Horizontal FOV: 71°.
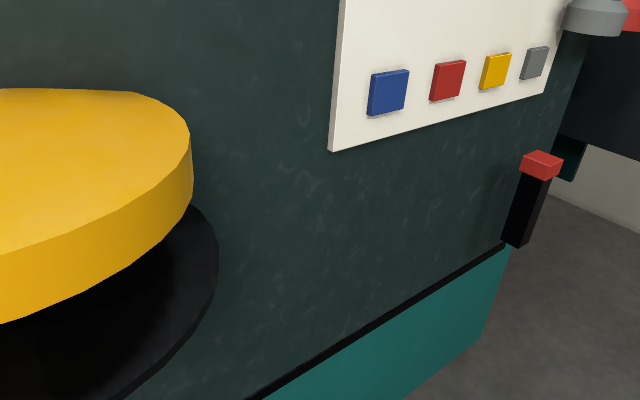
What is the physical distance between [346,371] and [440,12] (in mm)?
926

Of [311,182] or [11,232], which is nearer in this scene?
[11,232]

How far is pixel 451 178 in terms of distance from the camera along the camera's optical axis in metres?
0.781

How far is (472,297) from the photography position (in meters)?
1.543

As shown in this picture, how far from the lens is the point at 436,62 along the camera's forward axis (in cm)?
59.6

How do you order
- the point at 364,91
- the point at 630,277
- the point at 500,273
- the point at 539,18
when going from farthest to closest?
1. the point at 630,277
2. the point at 500,273
3. the point at 539,18
4. the point at 364,91

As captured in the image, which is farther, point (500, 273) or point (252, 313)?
point (500, 273)

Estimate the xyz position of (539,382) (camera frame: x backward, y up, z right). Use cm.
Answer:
(-170.6, -69.5, 83.5)

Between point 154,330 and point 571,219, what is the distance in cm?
299.1

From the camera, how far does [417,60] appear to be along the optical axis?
0.570 m

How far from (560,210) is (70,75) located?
3.055 meters

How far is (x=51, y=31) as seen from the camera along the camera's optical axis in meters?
0.318

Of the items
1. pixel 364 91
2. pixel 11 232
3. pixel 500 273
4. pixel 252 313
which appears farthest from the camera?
pixel 500 273

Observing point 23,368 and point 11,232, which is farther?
point 23,368

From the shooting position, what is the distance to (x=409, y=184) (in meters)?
0.704

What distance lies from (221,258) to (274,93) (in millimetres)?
198

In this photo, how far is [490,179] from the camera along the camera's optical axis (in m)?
0.883

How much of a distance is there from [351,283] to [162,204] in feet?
1.668

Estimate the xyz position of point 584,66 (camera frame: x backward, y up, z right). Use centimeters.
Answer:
(-108.5, 32.3, 64.0)

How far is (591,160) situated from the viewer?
2.774 meters

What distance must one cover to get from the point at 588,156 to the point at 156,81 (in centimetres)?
300.8

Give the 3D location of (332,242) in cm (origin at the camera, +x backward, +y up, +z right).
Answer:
(-64.2, -6.1, 1.8)

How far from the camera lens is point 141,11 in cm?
35.0
